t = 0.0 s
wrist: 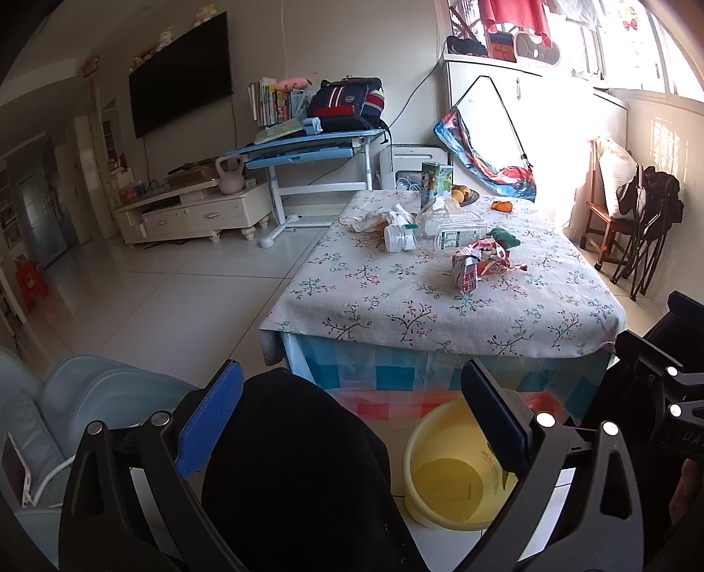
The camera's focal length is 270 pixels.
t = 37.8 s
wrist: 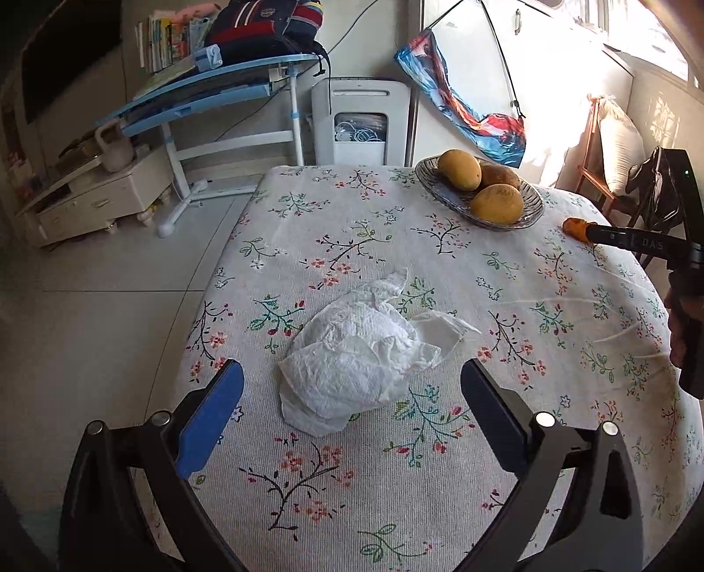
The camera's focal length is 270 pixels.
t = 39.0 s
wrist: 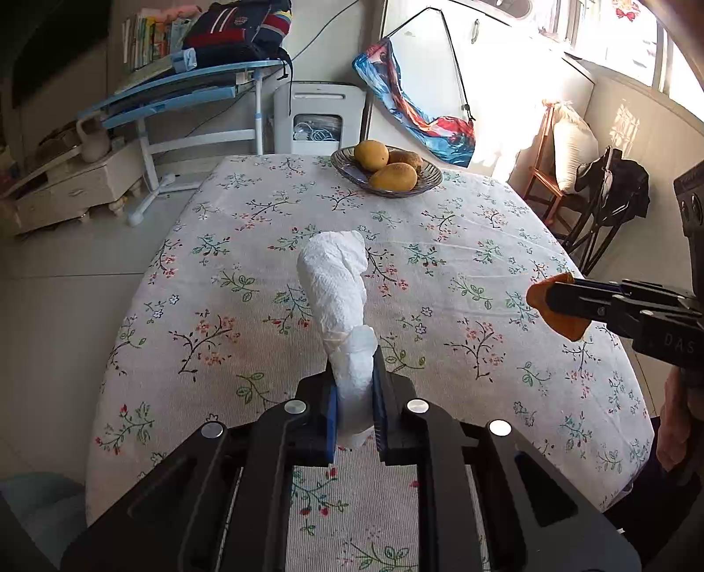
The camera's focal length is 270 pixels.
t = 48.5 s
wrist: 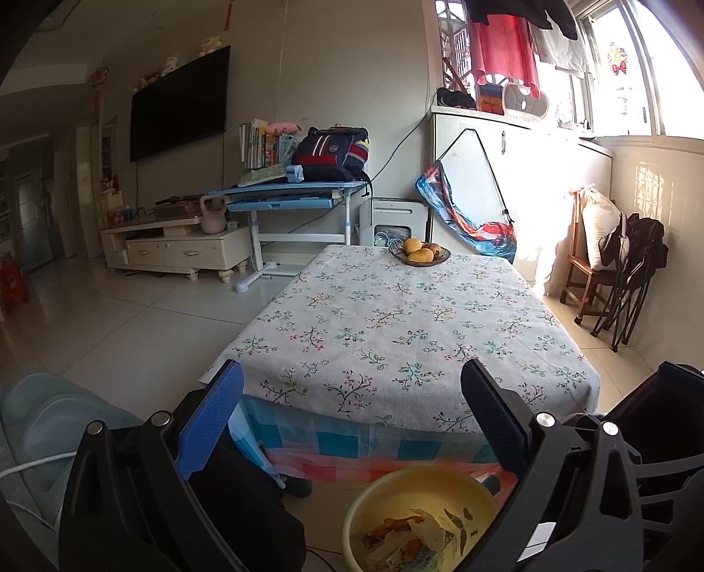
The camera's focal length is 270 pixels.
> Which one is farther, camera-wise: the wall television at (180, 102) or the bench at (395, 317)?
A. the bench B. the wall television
B. the wall television
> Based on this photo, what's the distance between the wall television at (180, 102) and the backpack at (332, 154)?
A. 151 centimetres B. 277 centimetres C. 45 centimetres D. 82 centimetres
A. 151 centimetres
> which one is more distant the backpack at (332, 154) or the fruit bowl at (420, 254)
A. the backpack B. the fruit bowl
A. the backpack
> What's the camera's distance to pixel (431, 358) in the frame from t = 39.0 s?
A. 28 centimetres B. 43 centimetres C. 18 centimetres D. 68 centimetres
C. 18 centimetres
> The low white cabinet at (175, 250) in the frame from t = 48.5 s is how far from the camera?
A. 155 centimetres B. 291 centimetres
A. 155 centimetres
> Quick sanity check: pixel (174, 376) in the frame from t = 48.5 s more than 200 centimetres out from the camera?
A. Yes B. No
B. No
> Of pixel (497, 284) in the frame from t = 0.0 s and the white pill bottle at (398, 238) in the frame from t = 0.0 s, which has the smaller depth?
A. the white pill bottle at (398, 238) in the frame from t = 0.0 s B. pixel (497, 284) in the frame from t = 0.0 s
B. pixel (497, 284) in the frame from t = 0.0 s
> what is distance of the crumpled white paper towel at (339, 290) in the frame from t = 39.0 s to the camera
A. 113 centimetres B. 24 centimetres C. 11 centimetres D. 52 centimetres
C. 11 centimetres
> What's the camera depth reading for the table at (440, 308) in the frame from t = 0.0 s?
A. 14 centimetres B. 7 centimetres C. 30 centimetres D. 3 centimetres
C. 30 centimetres
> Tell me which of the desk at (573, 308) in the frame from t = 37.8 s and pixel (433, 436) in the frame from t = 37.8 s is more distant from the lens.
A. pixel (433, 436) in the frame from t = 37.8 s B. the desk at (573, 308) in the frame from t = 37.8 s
B. the desk at (573, 308) in the frame from t = 37.8 s
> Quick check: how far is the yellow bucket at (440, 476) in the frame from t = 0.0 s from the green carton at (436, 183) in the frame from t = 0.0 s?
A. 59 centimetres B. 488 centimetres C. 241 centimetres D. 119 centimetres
A. 59 centimetres
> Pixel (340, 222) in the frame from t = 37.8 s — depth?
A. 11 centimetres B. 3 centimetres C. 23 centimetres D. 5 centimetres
C. 23 centimetres
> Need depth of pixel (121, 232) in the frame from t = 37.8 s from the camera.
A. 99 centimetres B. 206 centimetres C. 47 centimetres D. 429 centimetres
A. 99 centimetres
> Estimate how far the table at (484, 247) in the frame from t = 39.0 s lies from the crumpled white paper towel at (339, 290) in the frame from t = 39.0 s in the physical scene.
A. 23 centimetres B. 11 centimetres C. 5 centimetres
A. 23 centimetres
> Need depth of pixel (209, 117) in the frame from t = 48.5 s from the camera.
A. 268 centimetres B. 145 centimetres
B. 145 centimetres
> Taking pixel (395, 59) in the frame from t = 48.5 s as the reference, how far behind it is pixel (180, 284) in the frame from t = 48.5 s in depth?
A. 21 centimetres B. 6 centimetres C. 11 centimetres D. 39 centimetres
D. 39 centimetres
